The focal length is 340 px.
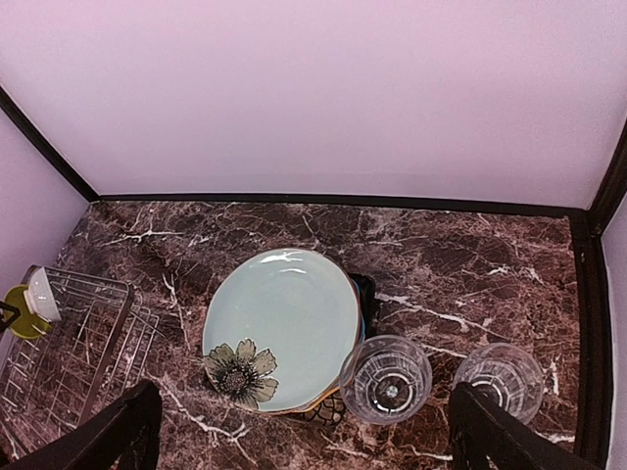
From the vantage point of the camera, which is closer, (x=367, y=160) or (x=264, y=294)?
(x=264, y=294)

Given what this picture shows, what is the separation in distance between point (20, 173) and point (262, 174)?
0.69 m

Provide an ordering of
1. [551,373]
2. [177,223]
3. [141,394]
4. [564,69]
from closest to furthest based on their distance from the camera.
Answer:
[141,394]
[564,69]
[551,373]
[177,223]

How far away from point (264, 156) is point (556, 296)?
1.564 ft

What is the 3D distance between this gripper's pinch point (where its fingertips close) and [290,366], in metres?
0.26

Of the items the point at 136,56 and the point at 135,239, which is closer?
the point at 136,56

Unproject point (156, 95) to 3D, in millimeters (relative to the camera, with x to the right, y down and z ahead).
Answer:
(-241, -229, 478)

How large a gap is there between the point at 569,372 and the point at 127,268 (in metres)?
0.74

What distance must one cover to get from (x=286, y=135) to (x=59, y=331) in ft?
2.06

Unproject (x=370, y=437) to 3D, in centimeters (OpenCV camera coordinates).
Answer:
(7.3, 22.1, 31.9)

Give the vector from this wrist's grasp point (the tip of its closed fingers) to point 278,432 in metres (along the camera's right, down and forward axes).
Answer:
(-0.031, 0.181, 0.258)

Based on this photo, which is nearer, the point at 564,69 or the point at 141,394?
the point at 141,394

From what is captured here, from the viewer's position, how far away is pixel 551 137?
1.082 feet

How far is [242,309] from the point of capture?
1.315 ft

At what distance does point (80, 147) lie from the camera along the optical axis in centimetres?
68.0

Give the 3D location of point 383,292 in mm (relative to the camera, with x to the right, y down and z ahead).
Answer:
(101, 72, 418)

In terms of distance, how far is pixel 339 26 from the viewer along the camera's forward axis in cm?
31.8

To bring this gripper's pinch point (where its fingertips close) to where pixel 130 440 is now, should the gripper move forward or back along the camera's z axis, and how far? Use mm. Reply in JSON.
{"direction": "back", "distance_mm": 20}

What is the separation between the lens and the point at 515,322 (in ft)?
1.09

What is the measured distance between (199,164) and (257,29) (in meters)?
0.32

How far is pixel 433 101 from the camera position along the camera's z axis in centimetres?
36.0

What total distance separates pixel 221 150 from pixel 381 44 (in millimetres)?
329

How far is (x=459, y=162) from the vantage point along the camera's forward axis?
1.376 ft

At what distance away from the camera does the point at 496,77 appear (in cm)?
30.2

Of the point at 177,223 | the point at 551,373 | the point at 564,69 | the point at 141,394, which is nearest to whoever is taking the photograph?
the point at 141,394

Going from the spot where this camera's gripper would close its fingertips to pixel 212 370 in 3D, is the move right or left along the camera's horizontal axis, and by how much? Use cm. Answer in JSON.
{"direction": "left", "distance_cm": 10.8}

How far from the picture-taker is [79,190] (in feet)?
2.73
